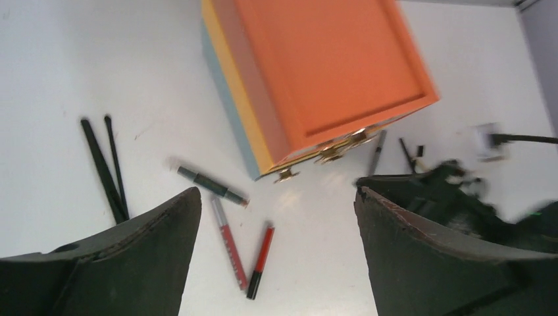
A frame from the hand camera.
Starting your eye at the dark pencil @ 107,116 in the image and moving it to the gold knob @ 287,174, does your gaze move left or right?
Right

To drag the gold knob @ 287,174 away from the dark pencil @ 107,116, should I pull it rightward in the picture?
Yes

In standard image coordinates, where y grows downward, which of the dark pencil @ 107,116 or the gold knob @ 287,174 has the larger y value?
The gold knob

